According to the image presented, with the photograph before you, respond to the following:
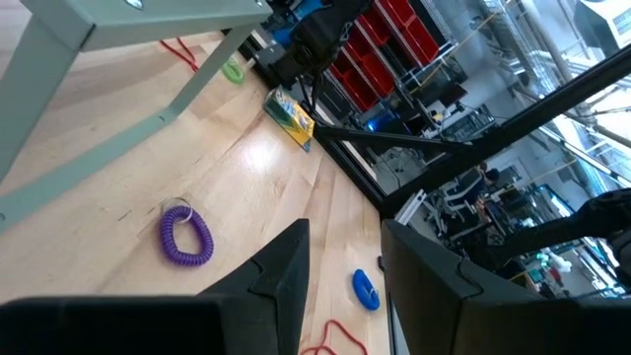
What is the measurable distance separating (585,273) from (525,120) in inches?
170.88

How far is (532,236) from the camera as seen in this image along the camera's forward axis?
2.354 feet

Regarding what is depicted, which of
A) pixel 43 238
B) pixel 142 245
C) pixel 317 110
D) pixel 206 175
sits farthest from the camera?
pixel 317 110

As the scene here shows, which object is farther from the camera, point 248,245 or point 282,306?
point 248,245

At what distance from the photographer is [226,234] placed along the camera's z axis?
30.7 cm

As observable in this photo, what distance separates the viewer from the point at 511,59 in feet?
13.26

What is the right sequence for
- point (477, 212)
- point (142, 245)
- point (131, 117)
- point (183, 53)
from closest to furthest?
point (142, 245) < point (131, 117) < point (183, 53) < point (477, 212)

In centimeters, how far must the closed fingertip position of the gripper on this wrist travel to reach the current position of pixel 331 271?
32.6

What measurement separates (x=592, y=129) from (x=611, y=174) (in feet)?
1.87

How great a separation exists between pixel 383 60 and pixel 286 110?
3.59 m

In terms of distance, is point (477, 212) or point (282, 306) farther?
point (477, 212)

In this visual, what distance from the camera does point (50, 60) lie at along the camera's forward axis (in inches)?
3.94

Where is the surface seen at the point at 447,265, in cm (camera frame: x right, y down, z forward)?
(2.9, 1.9, 7.0)

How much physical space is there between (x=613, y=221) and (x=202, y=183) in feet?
2.46

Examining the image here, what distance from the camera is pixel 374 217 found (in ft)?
2.20

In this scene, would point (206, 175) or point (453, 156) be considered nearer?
point (206, 175)

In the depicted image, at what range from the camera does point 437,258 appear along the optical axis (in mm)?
74

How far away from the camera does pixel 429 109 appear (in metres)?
3.85

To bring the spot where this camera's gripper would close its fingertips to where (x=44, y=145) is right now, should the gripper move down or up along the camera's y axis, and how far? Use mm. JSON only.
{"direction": "up", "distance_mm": 43}

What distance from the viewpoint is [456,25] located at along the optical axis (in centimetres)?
402.9

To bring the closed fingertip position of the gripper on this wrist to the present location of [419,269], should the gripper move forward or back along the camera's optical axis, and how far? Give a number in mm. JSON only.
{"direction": "back", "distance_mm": 35}

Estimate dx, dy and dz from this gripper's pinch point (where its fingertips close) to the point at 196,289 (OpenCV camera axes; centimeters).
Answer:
(-10.5, 6.6, 13.8)

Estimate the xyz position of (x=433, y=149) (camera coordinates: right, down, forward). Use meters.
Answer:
(0.232, -0.063, 0.643)

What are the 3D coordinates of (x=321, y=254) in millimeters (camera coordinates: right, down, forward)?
(5, 99, 426)

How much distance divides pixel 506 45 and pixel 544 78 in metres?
0.62

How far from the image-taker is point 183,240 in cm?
26.5

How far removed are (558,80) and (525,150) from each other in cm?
92.1
